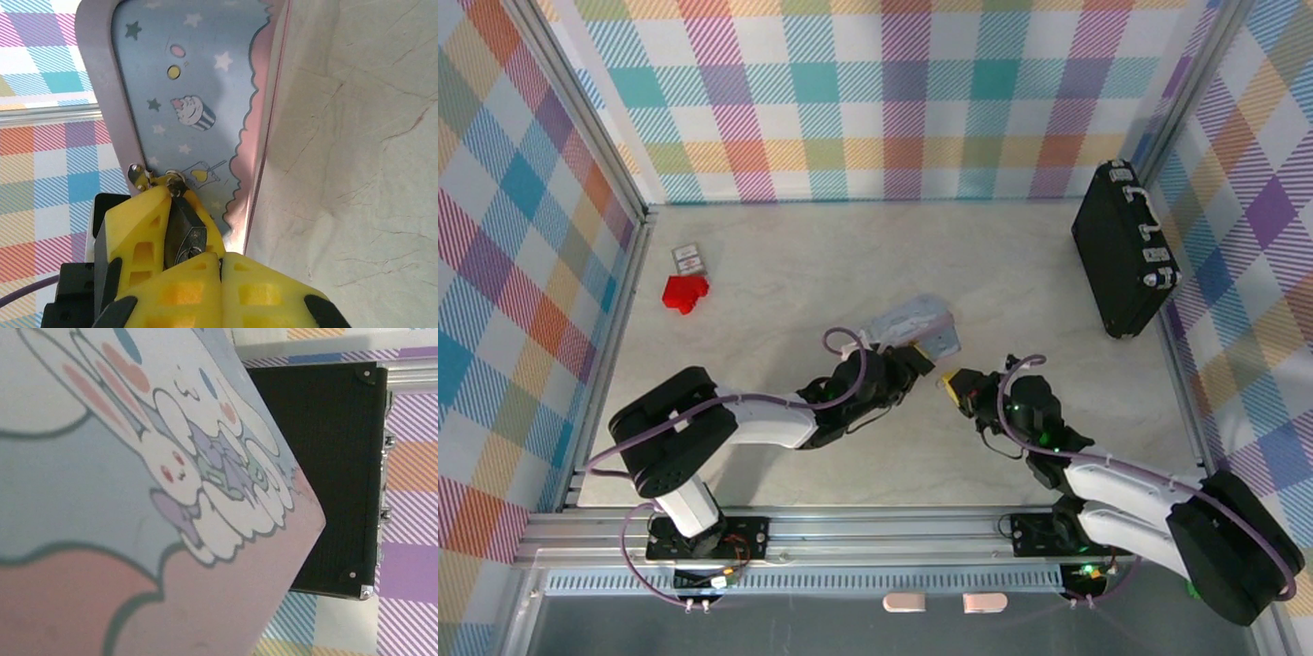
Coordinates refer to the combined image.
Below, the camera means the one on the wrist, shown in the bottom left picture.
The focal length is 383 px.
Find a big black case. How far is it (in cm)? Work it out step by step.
Location: (336, 475)
Edges: (318, 365), (331, 596)
Span in the image = √((331 − 318)² + (596 − 365)²) = 231 px
True span ≈ 29.6 cm
Distance from the camera = focal length × true span / span in the image = 383 × 29.6 / 231 = 49.1 cm
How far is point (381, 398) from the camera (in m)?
0.457
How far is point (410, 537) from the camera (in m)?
0.587
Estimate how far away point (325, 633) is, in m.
0.584
